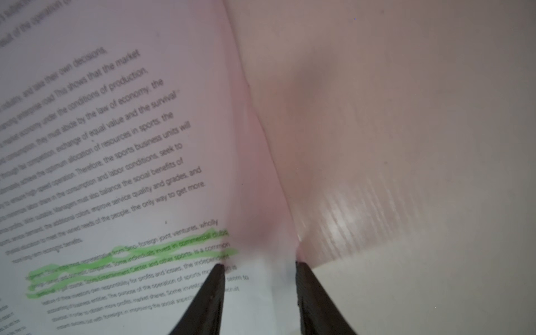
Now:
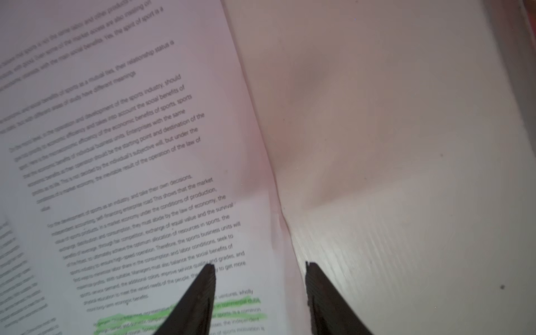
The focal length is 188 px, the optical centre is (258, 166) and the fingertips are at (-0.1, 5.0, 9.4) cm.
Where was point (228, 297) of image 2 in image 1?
[186, 232]
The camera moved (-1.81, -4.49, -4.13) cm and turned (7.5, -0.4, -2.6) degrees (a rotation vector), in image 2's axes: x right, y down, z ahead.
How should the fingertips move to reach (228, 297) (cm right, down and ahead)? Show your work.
Match in image 1: (186, 232)
Lens distortion: small
Corrected for the turn = (186, 232) rotated by (-7.5, 0.4, 2.6) degrees = (180, 257)
Disparity in x = 180 − 228 = -48 px
Pixels from centre = 180 − 258 = -78 px
Depth = (focal length × move right − pixels from centre × move ahead) / disparity = (188 × (-1.81) − (-78) × (-4.13)) / (-48) = (-340.28 − 322.14) / (-48) = -662.42 / (-48) = 13.8 cm
Right of the camera ≈ -2.2 cm
Down from the camera ≈ 9.0 cm
Offset = (right, down, depth) − fingertips = (-2.2, 9.0, 13.8) − (-0.1, 5.0, 9.4) = (-2.1, 4.0, 4.4) cm
Would the fingertips close on that exact spot? no
